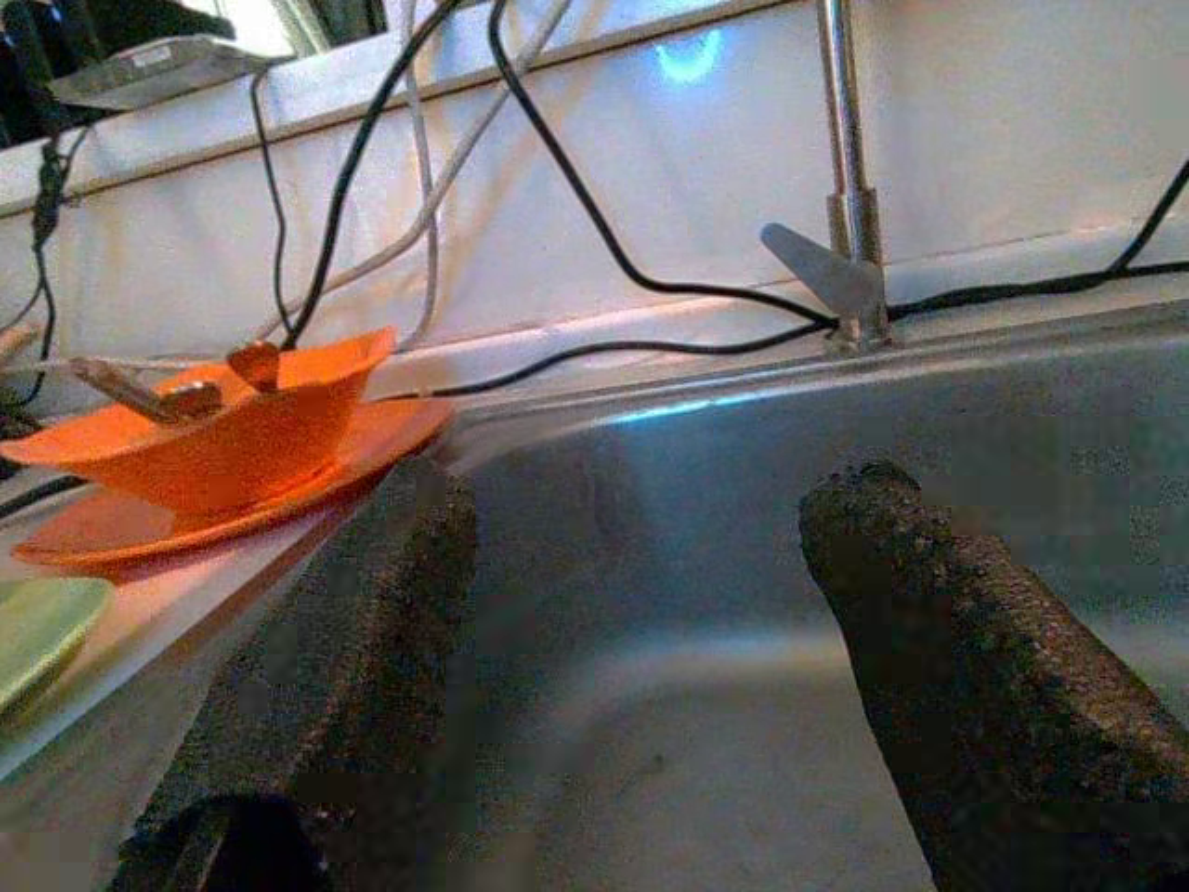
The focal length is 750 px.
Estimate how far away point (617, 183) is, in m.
0.477
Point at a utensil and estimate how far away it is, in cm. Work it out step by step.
Position in the image: (257, 361)
Edges: (231, 367), (279, 367)
Span in pixels = 279 - 231 = 48 px
Physical span ≈ 2.1 cm
Distance from the camera = focal length · physical span / span in pixels = 750 · 2.1 / 48 = 32.8 cm
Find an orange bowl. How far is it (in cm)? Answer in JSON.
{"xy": [229, 459], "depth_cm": 35.2}
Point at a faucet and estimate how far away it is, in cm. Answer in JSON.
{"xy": [844, 277], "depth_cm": 38.6}
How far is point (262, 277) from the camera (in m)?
0.542
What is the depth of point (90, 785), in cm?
19.0
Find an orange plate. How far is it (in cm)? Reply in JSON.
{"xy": [108, 528], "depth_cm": 38.7}
